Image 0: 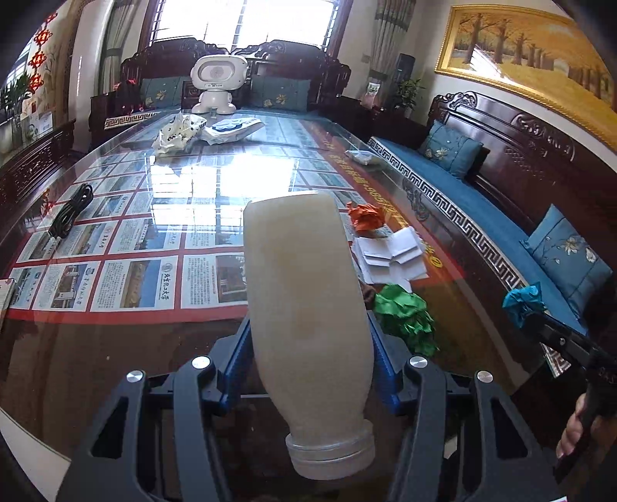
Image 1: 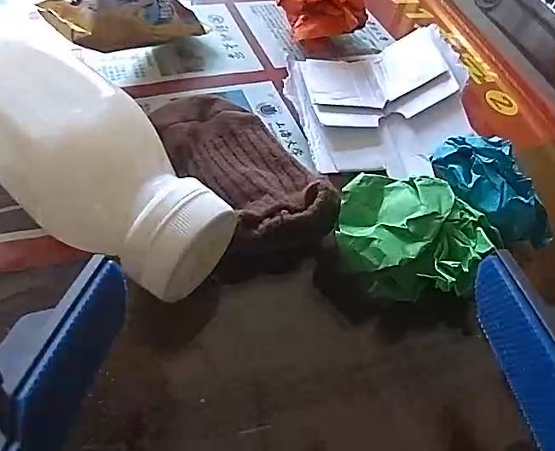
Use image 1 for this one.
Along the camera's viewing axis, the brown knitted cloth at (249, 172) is 22.2 cm out.
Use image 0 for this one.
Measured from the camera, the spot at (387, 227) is 38.1 cm away.
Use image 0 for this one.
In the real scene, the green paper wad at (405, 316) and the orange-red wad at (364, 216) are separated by 16.6 cm, point to point.
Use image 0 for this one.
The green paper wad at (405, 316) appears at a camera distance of 20.1 cm.
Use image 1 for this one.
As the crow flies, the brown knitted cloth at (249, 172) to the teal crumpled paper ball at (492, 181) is 10.5 cm.
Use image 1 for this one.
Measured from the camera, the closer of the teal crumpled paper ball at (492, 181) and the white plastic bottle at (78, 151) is the white plastic bottle.
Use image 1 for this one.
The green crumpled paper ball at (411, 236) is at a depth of 19.7 cm.
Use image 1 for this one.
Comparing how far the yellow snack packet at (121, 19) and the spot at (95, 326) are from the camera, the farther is the yellow snack packet at (121, 19).
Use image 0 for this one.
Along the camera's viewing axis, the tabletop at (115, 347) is 14.1 cm out.
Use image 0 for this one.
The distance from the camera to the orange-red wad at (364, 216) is 32.4 cm.
